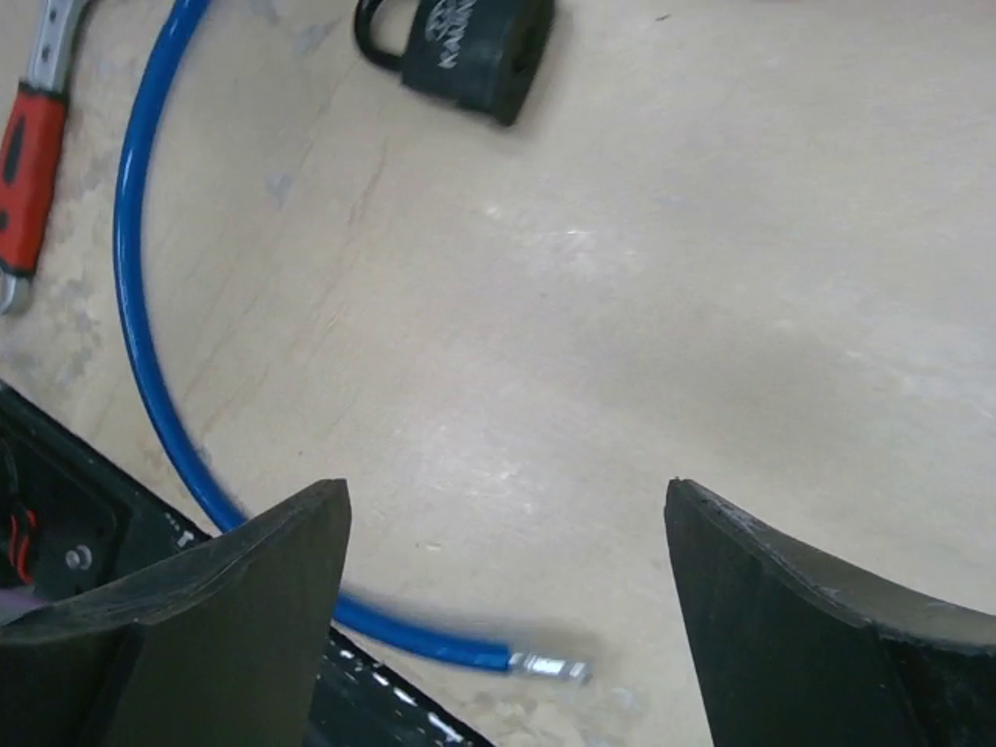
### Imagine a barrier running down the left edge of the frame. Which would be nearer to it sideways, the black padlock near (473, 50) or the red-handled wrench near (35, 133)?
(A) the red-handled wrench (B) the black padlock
A

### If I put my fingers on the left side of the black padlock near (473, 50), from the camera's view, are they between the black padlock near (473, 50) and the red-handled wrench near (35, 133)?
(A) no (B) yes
B

